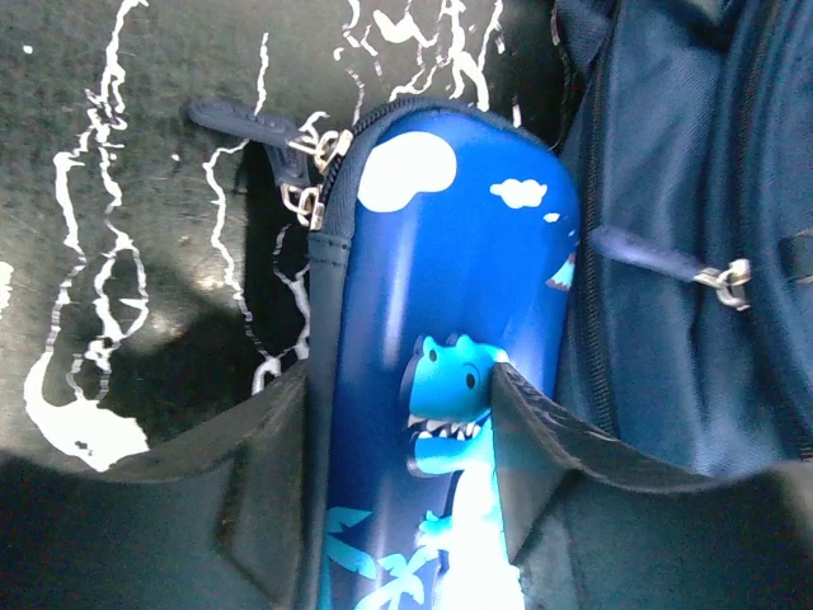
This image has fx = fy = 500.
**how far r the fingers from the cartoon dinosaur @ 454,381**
3.0 cm

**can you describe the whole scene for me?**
a blue zip-up case with a cartoon dinosaur, clouds and leafy plants printed on it sits between two dark gripper fingers. it's over a shiny black surface with white marble-like veins. a navy fabric bag with zips is on the right.

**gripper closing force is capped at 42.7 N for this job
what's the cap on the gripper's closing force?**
it's capped at 42.7 N.

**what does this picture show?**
it shows a gripper around a blue dinosaur-print zip case, next to a navy fabric bag on a black surface with white veining.

